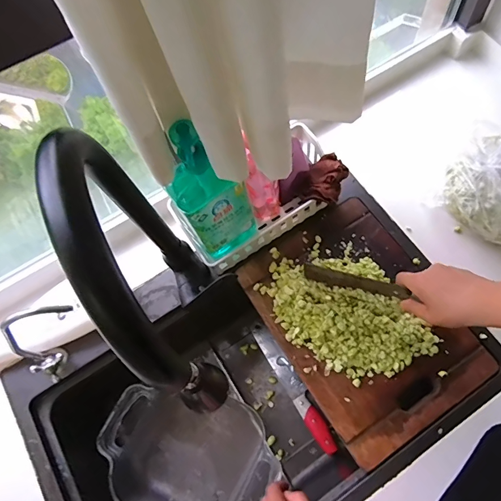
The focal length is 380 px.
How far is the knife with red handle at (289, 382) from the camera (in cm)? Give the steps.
Endpoints: (256, 325), (334, 453)
Physical size ≈ 29.9 cm
Apparent size = √((334 - 256)² + (453 - 325)²) = 150 px
Distance = focal length × physical size / apparent size = 380 × 29.9 / 150 = 75.7 cm
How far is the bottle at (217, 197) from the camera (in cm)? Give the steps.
Endpoints: (168, 129), (244, 242)
Physical size ≈ 19.2 cm
Apparent size = √((244 - 168)² + (242 - 129)²) = 136 px
Distance = focal length × physical size / apparent size = 380 × 19.2 / 136 = 53.6 cm
